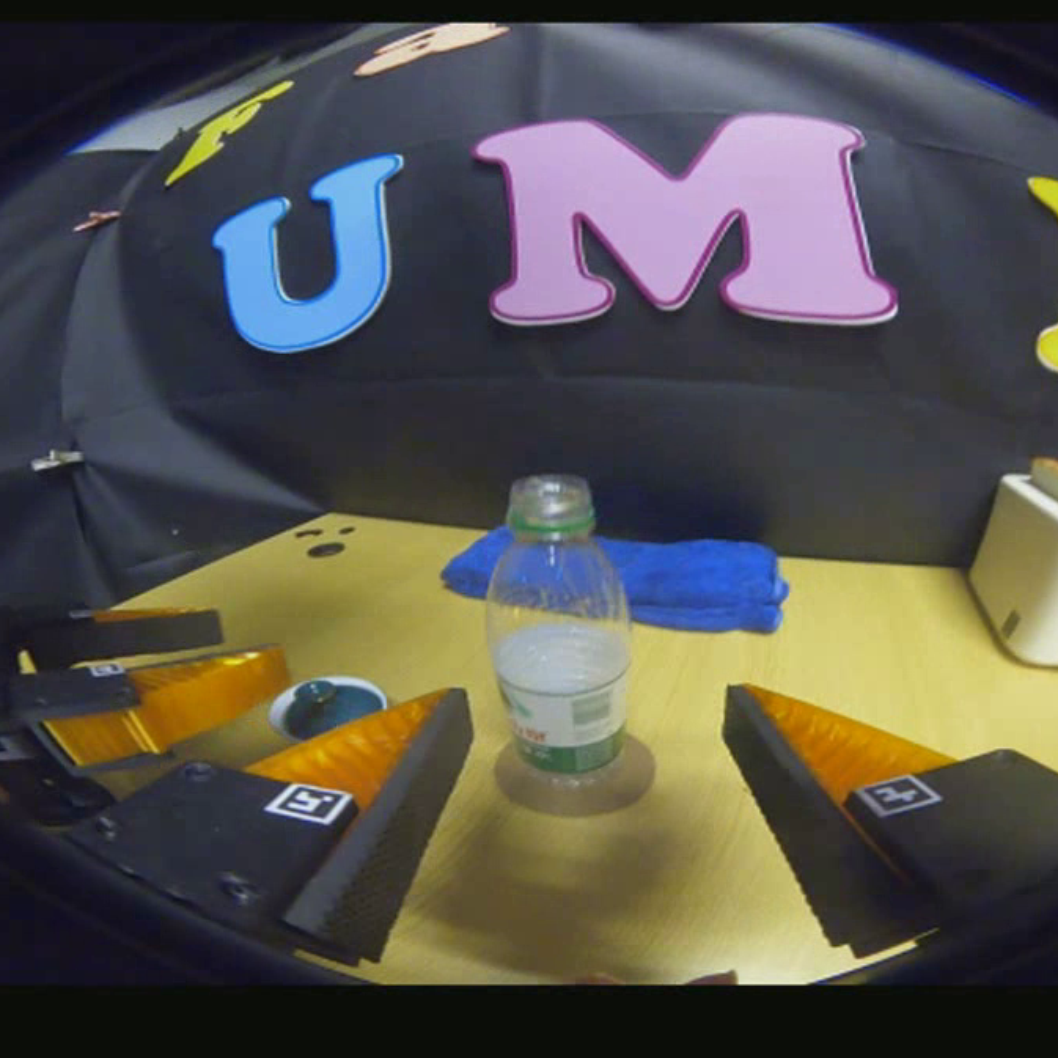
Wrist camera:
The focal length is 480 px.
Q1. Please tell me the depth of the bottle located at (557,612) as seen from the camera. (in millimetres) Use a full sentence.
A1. Along the camera's viewing axis, the bottle located at (557,612) is 183 millimetres out.

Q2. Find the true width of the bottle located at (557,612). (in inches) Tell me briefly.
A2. The width of the bottle located at (557,612) is 2.3 inches.

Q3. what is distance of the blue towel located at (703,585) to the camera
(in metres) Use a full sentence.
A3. The distance between the lens and the blue towel located at (703,585) is 0.458 metres.

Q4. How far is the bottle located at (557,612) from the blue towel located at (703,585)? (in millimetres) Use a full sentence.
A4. Taking depth into account, the bottle located at (557,612) and the blue towel located at (703,585) are 302 millimetres apart.

